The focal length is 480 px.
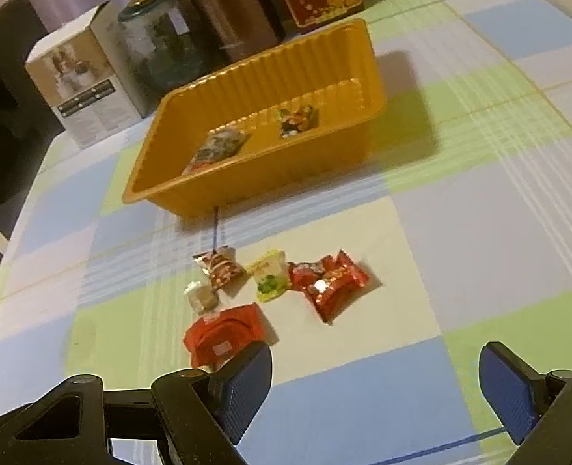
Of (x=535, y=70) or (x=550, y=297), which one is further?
(x=535, y=70)

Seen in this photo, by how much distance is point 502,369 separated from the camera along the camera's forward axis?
4.15 inches

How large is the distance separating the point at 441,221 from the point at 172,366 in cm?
24.8

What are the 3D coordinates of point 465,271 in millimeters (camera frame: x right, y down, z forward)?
(125, 28, 325)

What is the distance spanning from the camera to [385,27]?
62.3 centimetres

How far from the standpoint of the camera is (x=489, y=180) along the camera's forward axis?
0.37m

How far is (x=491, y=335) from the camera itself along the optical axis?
285mm

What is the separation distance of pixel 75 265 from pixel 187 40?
1.225 feet

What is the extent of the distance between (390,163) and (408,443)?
255 millimetres

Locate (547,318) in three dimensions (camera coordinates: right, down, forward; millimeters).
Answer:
(163, 56, 273)

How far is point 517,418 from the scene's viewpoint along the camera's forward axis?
93 millimetres

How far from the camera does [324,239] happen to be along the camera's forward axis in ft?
1.33

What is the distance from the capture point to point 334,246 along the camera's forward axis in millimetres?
395

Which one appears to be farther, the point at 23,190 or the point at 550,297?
the point at 23,190

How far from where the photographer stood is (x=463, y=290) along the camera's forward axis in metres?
0.32

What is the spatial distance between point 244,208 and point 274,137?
105 millimetres

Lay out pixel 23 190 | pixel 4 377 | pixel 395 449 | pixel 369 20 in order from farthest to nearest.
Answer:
pixel 23 190, pixel 369 20, pixel 4 377, pixel 395 449

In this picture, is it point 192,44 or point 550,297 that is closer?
point 550,297

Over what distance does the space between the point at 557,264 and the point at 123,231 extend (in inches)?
17.92

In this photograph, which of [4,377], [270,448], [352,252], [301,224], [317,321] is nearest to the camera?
[270,448]

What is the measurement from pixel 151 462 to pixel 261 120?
0.41 metres

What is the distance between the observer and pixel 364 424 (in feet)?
0.93

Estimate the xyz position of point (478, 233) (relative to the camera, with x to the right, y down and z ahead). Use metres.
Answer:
(0.142, 0.001, 0.340)
